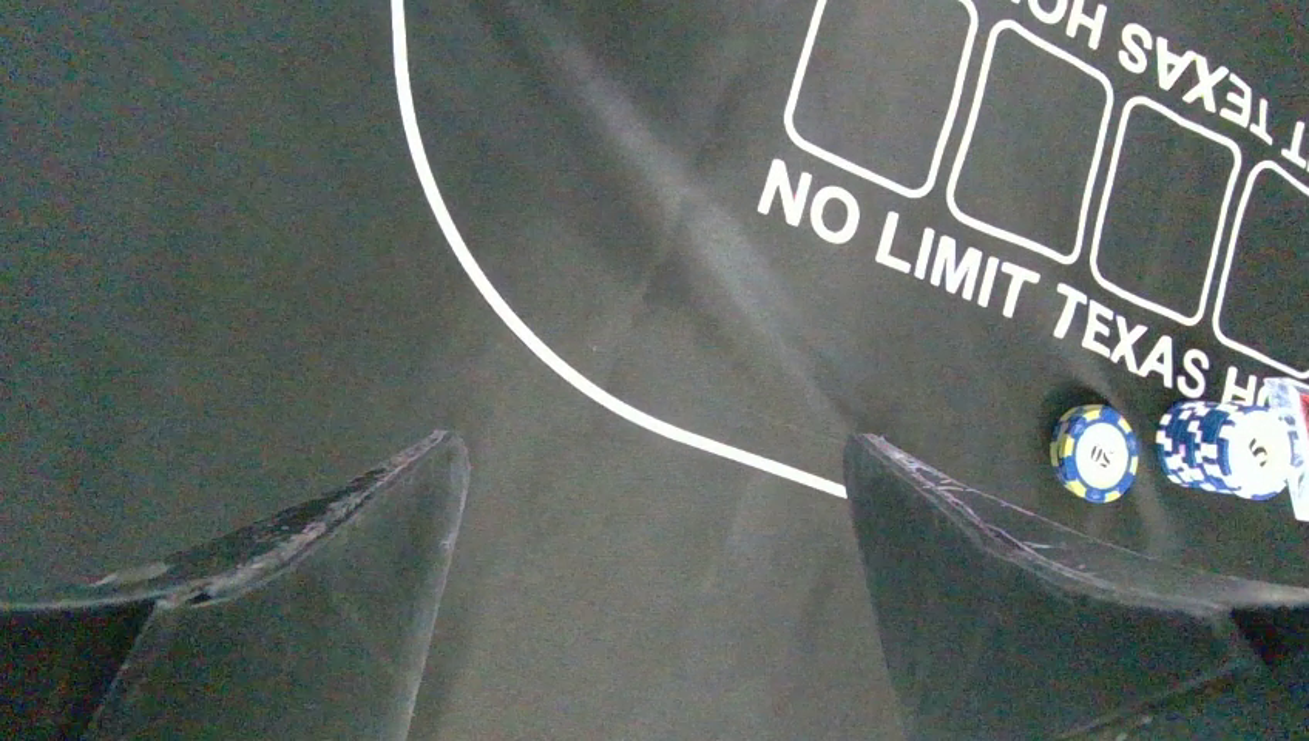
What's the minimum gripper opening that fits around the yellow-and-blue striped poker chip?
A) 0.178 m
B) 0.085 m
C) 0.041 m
C
